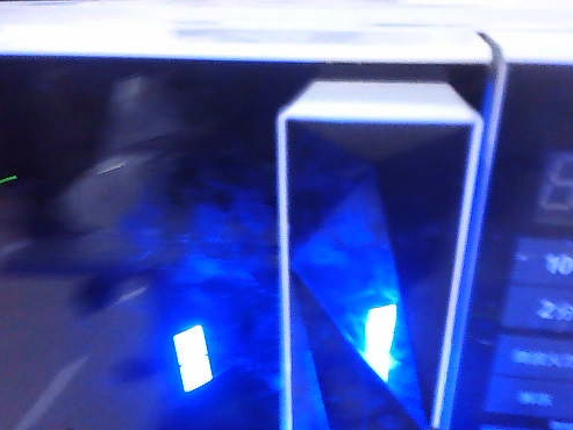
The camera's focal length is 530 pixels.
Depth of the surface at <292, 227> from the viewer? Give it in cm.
10.2 cm
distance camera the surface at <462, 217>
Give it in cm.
9.8 cm
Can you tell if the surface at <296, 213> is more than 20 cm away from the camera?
No
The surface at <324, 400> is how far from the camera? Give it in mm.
118 mm
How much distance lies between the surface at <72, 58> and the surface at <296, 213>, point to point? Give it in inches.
3.0 in
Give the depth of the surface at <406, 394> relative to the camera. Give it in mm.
115 mm
